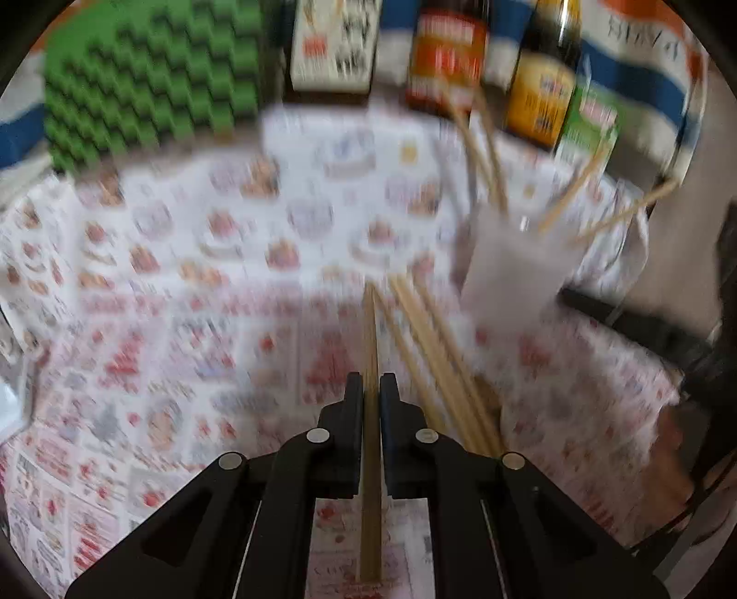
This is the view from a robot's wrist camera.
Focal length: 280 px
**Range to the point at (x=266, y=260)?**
About 23.1 centimetres

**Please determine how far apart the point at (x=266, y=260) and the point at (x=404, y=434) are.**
About 19.6 centimetres

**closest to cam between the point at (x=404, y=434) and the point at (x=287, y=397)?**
The point at (x=404, y=434)

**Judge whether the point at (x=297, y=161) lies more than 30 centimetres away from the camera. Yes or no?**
No

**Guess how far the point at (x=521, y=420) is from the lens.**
About 17.6 centimetres

